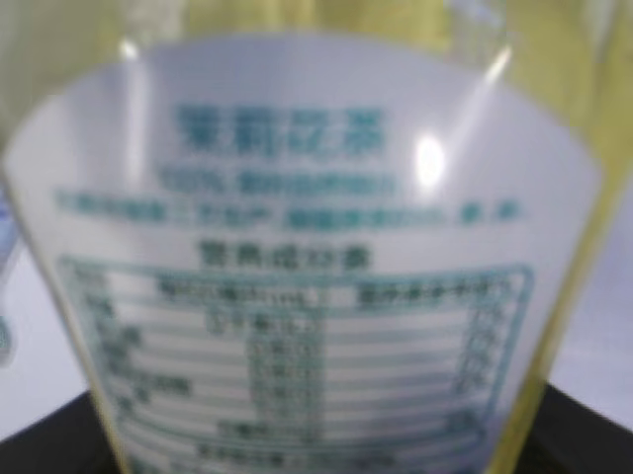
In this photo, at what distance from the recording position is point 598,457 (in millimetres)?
61

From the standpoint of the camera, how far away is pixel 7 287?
7.82 inches

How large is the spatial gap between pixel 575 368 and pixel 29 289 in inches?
8.62

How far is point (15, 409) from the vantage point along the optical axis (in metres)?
0.217

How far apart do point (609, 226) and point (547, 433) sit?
5.06 inches

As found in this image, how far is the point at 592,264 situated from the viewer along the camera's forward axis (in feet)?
0.582

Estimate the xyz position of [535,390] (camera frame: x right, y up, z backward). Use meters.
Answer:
(0.036, -0.029, -0.081)

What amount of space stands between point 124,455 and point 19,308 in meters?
0.164

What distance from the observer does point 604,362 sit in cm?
18.9

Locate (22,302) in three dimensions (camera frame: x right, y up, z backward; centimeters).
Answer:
(-12.1, -3.4, -20.0)

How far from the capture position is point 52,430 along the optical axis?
0.227 ft

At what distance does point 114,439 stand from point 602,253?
170mm

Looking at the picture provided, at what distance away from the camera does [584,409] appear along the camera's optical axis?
0.247 feet

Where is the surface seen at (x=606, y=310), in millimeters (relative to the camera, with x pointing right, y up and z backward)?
(107, -34, -182)

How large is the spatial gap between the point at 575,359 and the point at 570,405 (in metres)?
0.130

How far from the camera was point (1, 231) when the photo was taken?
7.35 inches

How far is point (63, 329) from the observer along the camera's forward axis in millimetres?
203
